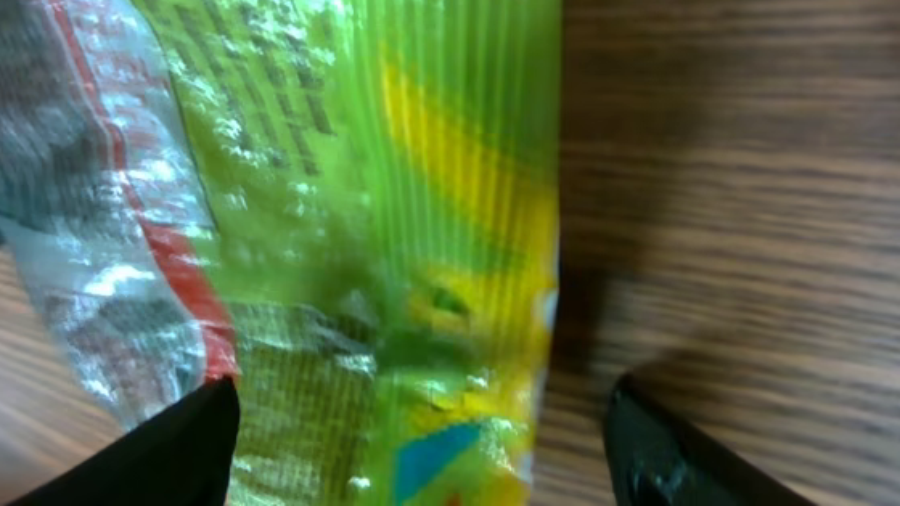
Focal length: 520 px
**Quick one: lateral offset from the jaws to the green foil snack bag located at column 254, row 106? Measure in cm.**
3.0 cm left

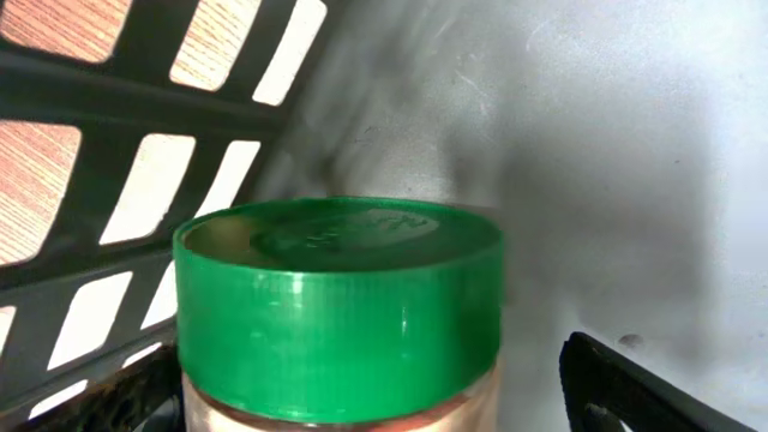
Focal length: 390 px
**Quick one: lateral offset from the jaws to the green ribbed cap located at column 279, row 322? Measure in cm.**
1.5 cm left

